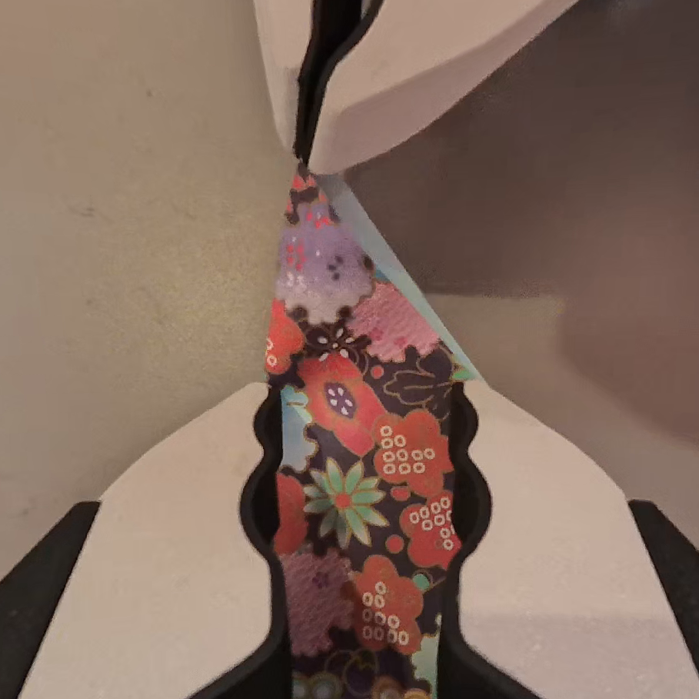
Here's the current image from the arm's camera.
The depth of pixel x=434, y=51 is 102 mm.
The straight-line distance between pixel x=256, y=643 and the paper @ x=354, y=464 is 74 mm.
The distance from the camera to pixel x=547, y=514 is 86 mm.
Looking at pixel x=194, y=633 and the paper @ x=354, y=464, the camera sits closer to pixel x=194, y=633.
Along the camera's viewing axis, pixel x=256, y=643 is 67 mm out.
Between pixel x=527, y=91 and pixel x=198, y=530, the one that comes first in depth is pixel x=198, y=530.
